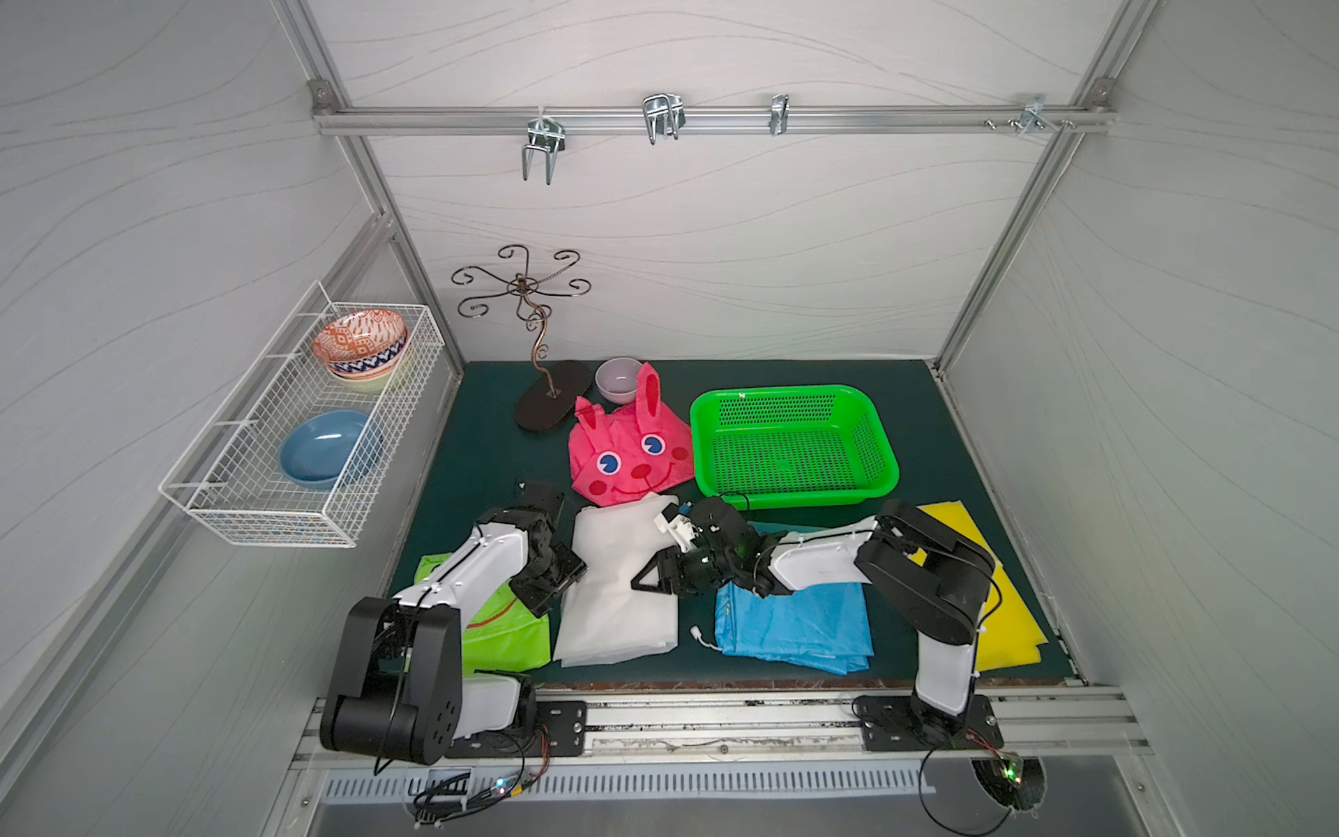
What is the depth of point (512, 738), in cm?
68.6
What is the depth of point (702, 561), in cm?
77.8
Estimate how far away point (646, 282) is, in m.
1.105
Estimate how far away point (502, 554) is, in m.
0.581
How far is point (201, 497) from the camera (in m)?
0.563
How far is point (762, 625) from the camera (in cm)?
82.2
